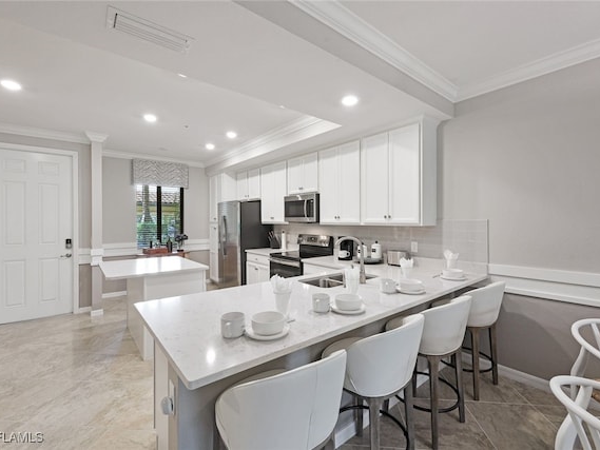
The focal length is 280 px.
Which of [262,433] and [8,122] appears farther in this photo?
[8,122]

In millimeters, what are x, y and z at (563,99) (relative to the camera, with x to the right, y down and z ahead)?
(2029, -965, 2130)

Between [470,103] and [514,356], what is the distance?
7.56ft

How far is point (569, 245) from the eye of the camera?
82.7 inches

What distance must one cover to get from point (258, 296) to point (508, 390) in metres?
2.16

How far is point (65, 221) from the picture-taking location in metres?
4.28

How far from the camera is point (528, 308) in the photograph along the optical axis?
233 centimetres

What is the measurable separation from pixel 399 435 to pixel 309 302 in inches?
41.8

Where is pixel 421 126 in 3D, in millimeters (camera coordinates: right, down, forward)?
(1166, -940, 2695)

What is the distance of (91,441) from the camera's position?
1.85 m

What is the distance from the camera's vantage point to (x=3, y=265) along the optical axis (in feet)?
12.7

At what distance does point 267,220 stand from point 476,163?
3146mm

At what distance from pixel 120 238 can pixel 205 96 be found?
3.63 metres

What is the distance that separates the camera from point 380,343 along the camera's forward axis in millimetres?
1280

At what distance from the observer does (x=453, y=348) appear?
174cm

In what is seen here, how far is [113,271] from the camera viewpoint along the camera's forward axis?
9.67ft

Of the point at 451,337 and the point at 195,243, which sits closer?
the point at 451,337

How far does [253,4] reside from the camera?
1.37m

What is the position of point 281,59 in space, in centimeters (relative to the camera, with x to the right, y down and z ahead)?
(-11, -103, 178)

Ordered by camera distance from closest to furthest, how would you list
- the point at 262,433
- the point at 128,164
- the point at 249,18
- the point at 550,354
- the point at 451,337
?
1. the point at 262,433
2. the point at 249,18
3. the point at 451,337
4. the point at 550,354
5. the point at 128,164

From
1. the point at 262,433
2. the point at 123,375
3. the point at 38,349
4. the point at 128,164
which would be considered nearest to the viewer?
the point at 262,433

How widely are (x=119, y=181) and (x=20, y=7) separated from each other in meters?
4.39
